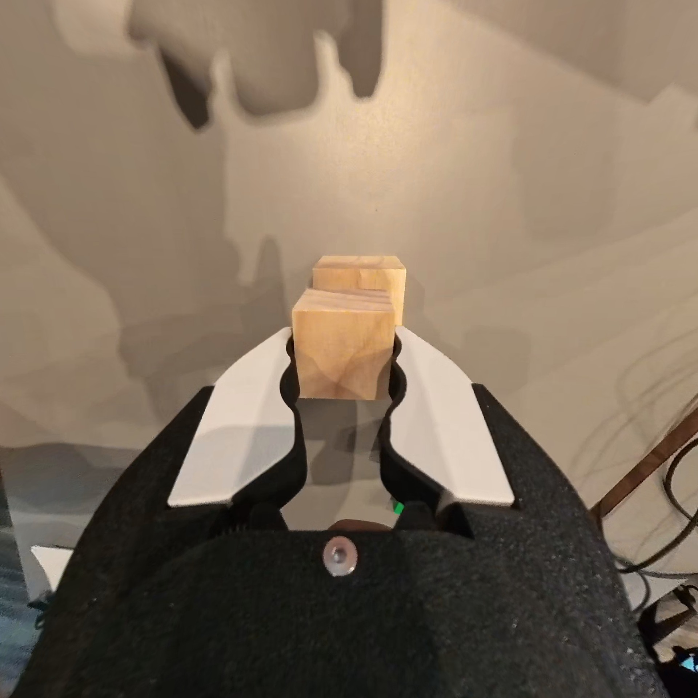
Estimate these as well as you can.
[request] Could you tell me how far apart point (167, 132) and point (93, 82) really are?
A: 2.2 cm
B: 4.3 cm
C: 8.2 cm
D: 15.8 cm
[reply] B
[request] Could you tell me how far apart point (520, 304) and point (161, 63) really are?
A: 105.9 cm
B: 26.3 cm
C: 52.8 cm
[reply] B
[request] Could you tell me how far apart point (348, 184) and point (470, 598) really are?
A: 19.9 cm
B: 2.1 cm
C: 4.4 cm
D: 9.4 cm
[reply] A
[request] Which is further into the scene, point (348, 184) or point (520, 304)?
A: point (348, 184)
B: point (520, 304)
[reply] B
